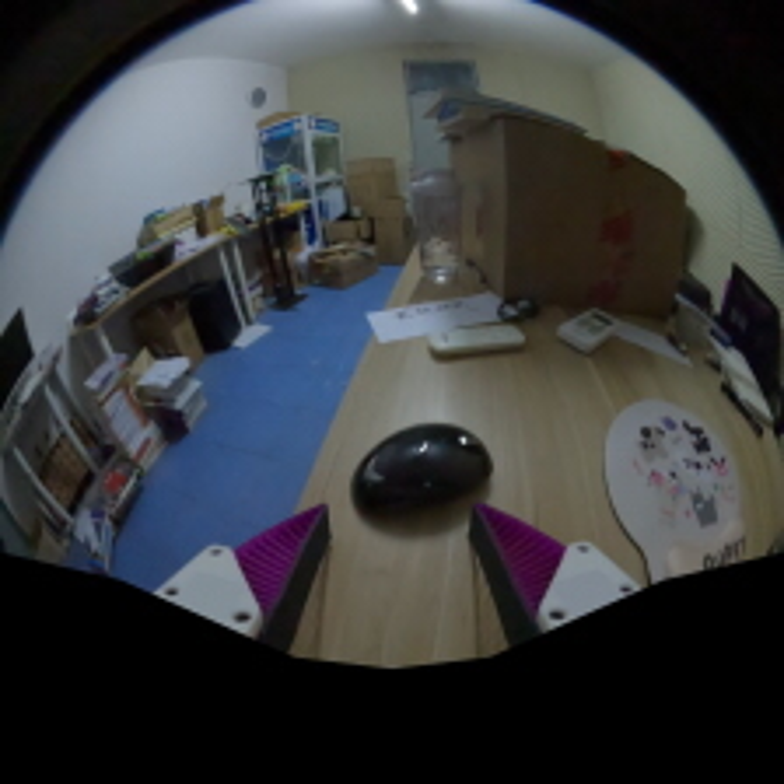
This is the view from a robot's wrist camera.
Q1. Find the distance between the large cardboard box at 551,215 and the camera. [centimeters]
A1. Depth: 35 cm.

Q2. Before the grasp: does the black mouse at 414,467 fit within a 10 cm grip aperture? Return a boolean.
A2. True

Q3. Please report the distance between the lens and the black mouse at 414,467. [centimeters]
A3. Looks like 20 cm.

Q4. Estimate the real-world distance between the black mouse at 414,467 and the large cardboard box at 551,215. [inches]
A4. Somewhere around 16 in.

